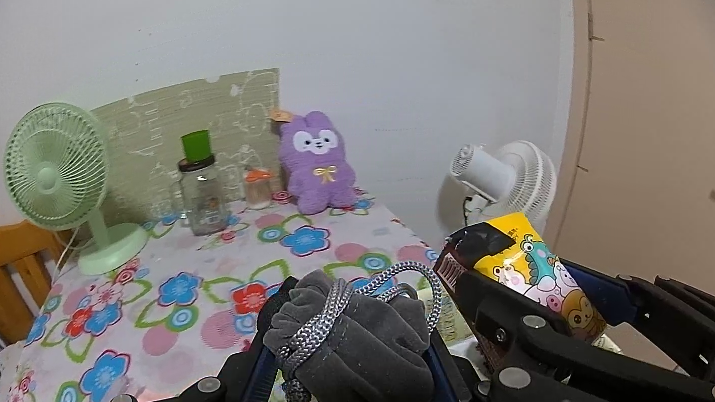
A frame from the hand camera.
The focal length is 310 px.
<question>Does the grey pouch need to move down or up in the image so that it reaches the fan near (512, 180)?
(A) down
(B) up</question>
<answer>B</answer>
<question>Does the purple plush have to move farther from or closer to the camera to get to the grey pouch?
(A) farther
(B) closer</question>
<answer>B</answer>
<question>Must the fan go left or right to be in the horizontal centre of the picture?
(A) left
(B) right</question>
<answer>A</answer>
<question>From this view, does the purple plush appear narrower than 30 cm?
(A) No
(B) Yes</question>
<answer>B</answer>
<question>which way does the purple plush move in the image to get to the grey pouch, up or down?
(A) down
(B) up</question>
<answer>A</answer>
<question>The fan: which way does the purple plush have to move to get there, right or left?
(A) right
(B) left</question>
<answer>A</answer>
